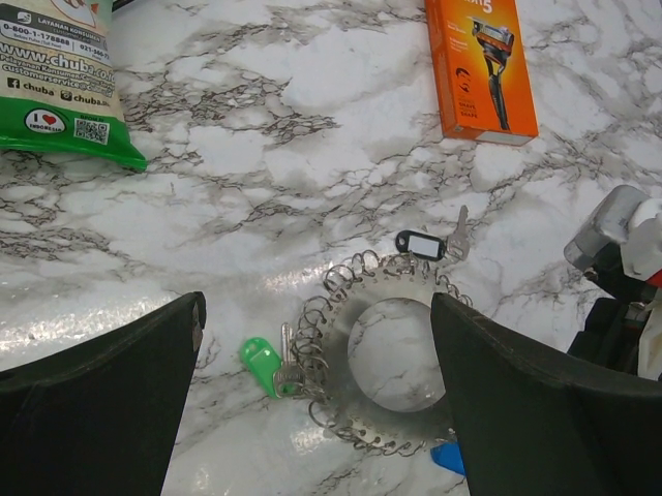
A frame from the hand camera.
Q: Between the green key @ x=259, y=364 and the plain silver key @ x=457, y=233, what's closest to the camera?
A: green key
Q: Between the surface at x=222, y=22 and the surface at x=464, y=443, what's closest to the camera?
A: surface at x=464, y=443
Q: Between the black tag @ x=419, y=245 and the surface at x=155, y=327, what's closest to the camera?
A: surface at x=155, y=327
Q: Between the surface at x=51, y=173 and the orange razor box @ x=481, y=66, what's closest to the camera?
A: surface at x=51, y=173
